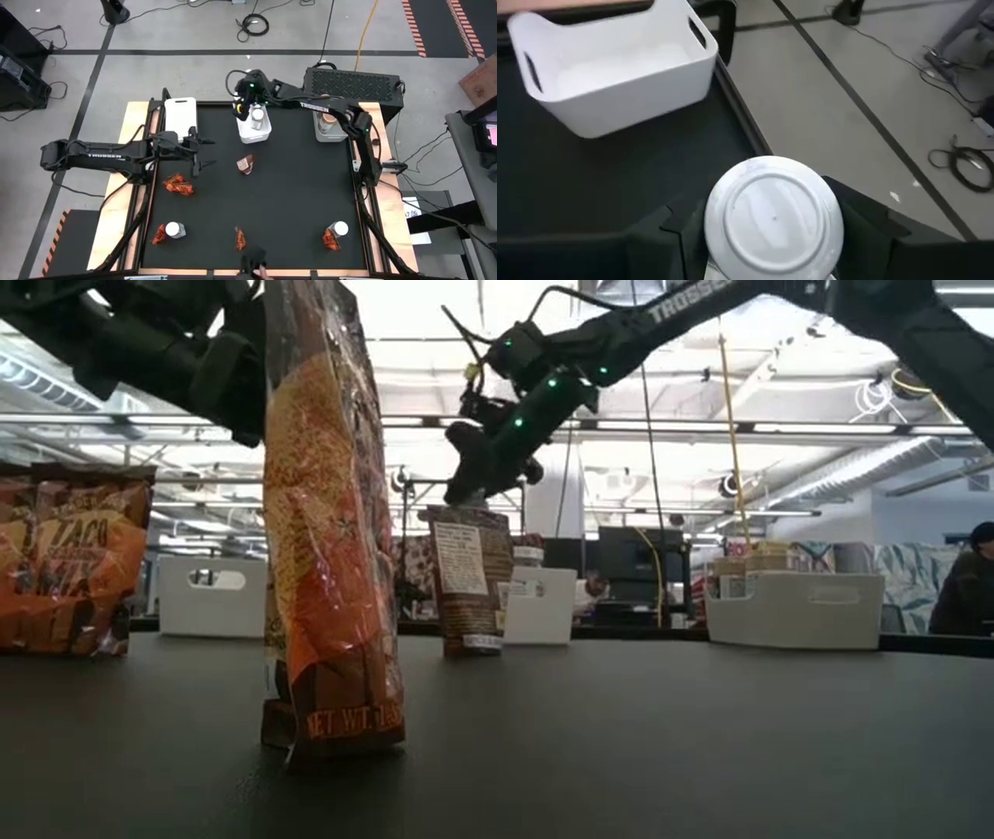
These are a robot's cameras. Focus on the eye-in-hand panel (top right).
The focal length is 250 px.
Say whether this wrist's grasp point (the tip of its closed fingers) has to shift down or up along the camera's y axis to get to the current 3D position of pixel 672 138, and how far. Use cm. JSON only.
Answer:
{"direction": "up", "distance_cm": 2.3}

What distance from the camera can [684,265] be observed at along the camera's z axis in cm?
6.2

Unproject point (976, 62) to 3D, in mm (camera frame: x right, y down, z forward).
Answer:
(1869, -648, 2025)

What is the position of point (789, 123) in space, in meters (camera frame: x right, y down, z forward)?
(0.243, -0.104, 1.428)

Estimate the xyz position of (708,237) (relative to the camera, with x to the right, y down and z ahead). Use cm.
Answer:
(-1.2, 3.0, 7.8)

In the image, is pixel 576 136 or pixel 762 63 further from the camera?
pixel 762 63

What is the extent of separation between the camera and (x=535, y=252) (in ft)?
0.11

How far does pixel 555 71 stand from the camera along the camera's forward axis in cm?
33.4

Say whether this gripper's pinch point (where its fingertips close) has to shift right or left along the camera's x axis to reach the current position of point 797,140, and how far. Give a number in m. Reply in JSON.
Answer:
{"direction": "right", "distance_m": 0.266}

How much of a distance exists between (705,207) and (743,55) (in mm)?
1697

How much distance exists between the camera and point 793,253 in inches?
2.90

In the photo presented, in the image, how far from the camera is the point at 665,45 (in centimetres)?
36.6

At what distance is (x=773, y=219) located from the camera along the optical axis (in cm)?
7.8

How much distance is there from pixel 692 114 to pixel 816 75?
4.907 ft

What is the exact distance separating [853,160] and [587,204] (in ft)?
4.35

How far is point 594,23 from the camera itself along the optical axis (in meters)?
0.32

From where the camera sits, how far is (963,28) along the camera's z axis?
6.211ft

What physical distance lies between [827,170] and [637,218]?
1168mm

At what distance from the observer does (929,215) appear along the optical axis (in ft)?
4.13

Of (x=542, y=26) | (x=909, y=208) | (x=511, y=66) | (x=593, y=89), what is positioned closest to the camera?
(x=593, y=89)

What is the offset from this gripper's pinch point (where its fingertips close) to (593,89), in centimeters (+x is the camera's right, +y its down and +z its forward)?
(-16.1, -6.9, 13.6)

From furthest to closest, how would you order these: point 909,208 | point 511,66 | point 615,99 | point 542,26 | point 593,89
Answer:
point 909,208
point 511,66
point 542,26
point 615,99
point 593,89

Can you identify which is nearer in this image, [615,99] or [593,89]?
[593,89]

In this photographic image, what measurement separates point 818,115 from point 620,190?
4.435 feet

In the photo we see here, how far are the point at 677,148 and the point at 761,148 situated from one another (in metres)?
0.10

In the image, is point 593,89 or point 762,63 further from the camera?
point 762,63

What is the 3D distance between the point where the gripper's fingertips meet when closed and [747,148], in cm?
21.6
